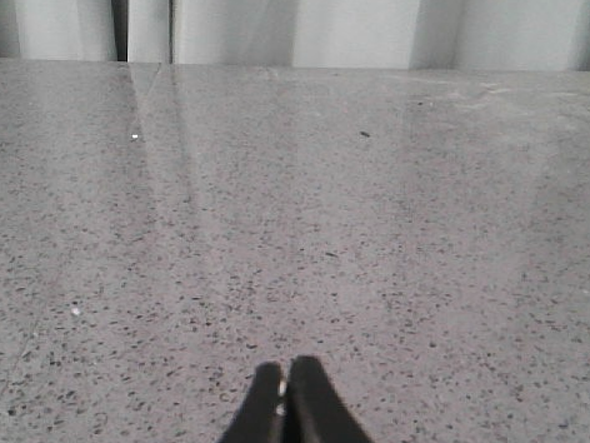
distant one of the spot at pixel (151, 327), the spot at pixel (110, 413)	The spot at pixel (151, 327)
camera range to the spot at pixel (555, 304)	0.270 m
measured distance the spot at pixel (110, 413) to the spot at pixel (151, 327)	0.046 m
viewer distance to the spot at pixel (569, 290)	0.281 m
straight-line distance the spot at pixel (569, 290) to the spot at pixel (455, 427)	0.110 m
